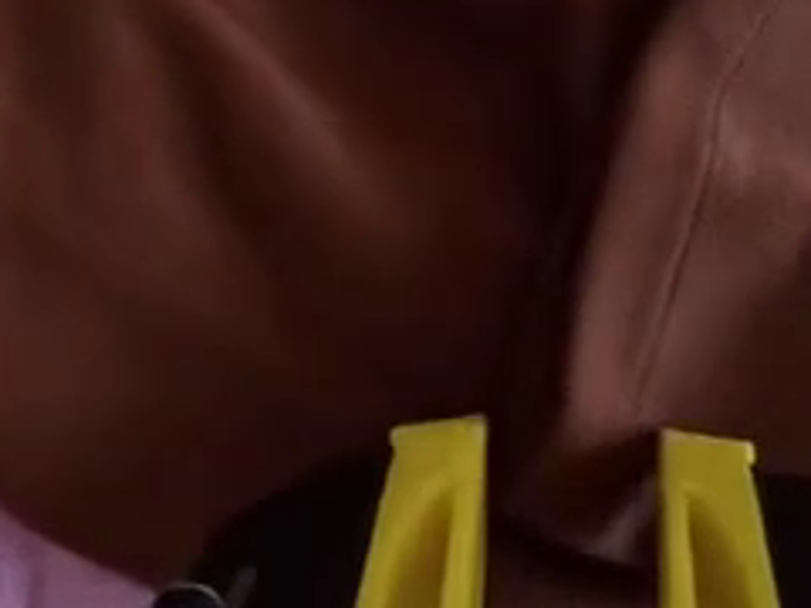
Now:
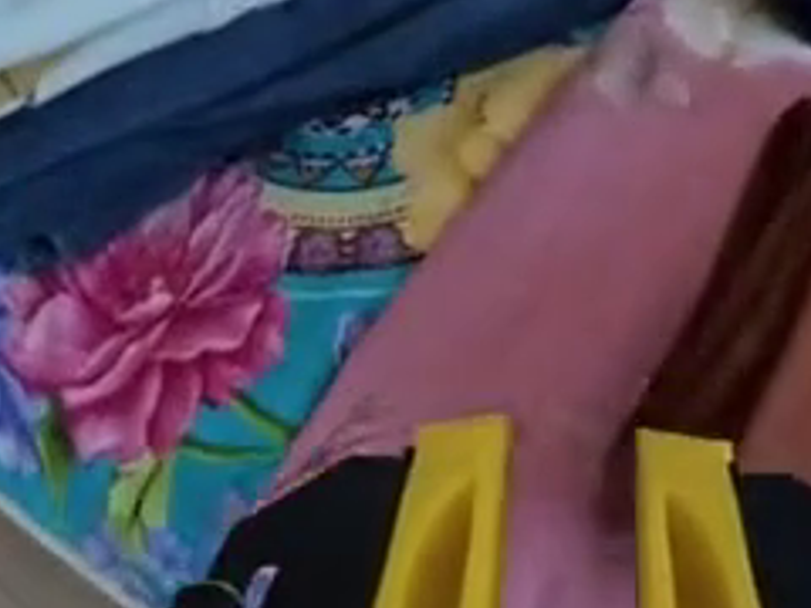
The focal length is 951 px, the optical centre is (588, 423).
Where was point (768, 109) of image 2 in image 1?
out of view
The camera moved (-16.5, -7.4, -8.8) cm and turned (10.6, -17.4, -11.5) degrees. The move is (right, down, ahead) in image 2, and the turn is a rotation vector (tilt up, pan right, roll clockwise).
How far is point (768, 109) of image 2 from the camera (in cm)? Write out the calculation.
Same point in image 1: out of view, so can't triangulate
Depth by eye ~ 38.2 cm
